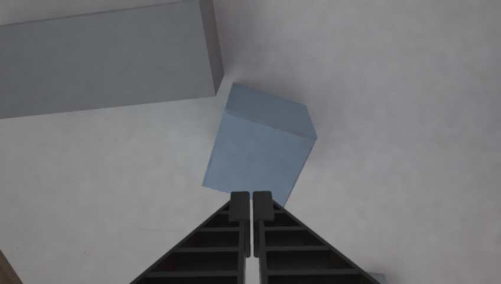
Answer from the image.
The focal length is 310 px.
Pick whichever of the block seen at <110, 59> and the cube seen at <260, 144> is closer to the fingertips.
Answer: Of the block seen at <110, 59> and the cube seen at <260, 144>, the fingers are closer to the cube.
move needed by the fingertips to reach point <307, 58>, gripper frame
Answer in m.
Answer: To bring the fingertips to point <307, 58>, the gripper must move 0.030 meters to the right, 0.040 meters up and 0.073 meters forward.
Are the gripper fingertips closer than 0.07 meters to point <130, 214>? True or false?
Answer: false
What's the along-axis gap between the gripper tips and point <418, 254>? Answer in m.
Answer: The fingertips would draw level with point <418, 254> after a forward move of 0.071 meters.
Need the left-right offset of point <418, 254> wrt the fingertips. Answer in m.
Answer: The sideways correction needed to align the end effector with point <418, 254> is 0.121 meters to the right.
